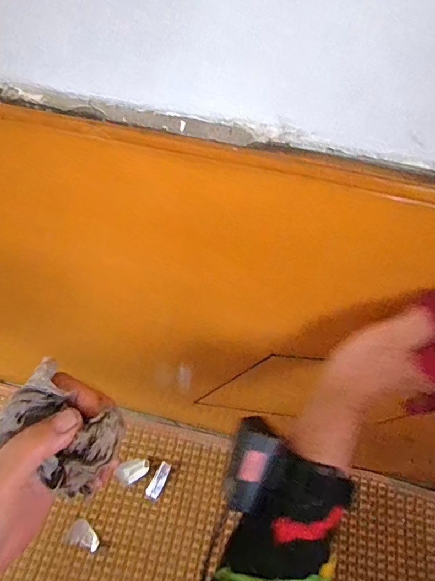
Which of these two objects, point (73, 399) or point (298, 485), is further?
point (298, 485)

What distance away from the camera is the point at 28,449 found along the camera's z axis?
0.233 metres

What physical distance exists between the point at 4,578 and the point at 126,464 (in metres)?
0.210

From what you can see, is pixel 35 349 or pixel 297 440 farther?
pixel 35 349

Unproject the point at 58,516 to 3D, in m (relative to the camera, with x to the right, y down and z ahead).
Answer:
(-0.234, 0.332, 0.621)

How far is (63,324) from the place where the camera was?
3.473 ft

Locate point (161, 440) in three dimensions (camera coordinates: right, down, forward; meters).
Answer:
(-0.092, 0.243, 0.685)

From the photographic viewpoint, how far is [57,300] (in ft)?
3.356

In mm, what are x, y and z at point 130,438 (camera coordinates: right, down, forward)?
(-140, 239, 683)

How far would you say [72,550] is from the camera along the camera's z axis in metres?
0.603

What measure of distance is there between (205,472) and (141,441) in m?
0.113

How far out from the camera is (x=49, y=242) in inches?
38.36

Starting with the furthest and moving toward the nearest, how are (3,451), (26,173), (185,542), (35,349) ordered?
(35,349) → (26,173) → (185,542) → (3,451)

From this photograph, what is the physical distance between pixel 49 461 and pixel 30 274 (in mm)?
838

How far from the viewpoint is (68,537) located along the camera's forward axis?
0.609 meters

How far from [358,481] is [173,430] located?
307mm

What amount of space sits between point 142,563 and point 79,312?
0.603 meters

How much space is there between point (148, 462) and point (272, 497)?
1.259ft

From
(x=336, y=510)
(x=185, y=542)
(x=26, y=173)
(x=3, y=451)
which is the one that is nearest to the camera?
(x=3, y=451)

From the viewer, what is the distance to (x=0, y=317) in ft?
3.304

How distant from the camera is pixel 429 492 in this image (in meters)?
0.652

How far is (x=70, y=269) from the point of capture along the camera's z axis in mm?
1016

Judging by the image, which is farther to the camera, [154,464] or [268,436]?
[154,464]
